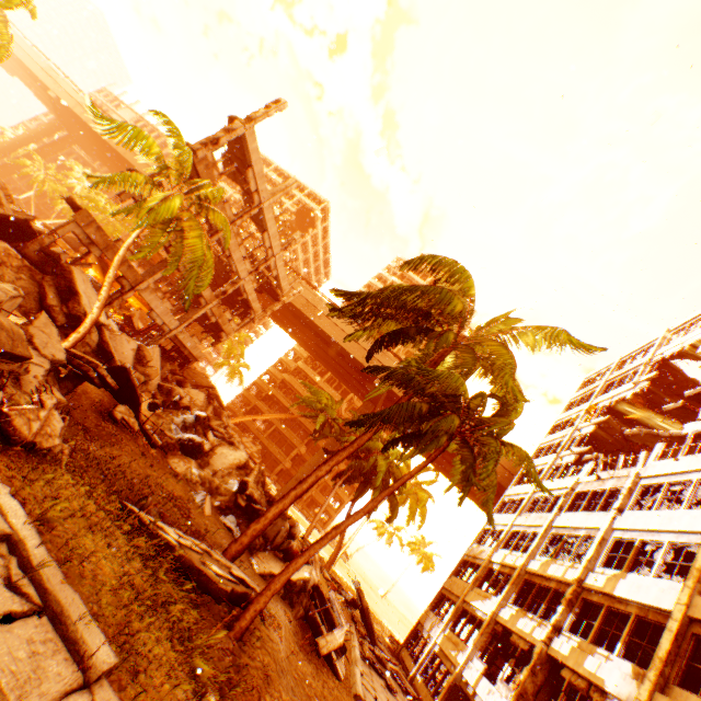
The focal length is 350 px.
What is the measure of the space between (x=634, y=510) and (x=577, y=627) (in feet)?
18.1

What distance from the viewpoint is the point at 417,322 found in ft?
40.9

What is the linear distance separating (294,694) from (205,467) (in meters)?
9.85

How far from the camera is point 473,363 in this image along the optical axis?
10.4 metres

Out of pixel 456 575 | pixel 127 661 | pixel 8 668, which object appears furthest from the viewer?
pixel 456 575

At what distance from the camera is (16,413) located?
5.58 metres

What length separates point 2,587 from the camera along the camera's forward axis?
333 cm

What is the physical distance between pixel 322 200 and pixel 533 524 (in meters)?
64.9

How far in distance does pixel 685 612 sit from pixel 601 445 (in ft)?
62.3

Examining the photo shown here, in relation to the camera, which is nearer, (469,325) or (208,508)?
(208,508)

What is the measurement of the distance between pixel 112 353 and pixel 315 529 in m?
39.7

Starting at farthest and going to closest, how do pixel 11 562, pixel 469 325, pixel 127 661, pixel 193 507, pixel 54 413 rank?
1. pixel 469 325
2. pixel 193 507
3. pixel 54 413
4. pixel 127 661
5. pixel 11 562

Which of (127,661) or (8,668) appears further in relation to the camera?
(127,661)

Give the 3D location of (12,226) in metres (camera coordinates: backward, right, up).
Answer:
(-15.49, -14.94, 5.49)

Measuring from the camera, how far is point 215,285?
1298 inches

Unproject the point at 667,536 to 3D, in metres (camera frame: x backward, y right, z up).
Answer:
(-13.17, 11.92, -6.98)

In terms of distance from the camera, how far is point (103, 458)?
9891 millimetres

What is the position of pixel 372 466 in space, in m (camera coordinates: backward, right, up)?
(-29.08, 1.86, -9.59)

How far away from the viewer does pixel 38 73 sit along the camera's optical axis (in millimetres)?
56250

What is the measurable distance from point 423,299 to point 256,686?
9370mm

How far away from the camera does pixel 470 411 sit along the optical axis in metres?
9.59

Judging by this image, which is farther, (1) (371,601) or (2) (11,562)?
(1) (371,601)

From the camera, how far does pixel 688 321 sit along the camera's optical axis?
2503 centimetres
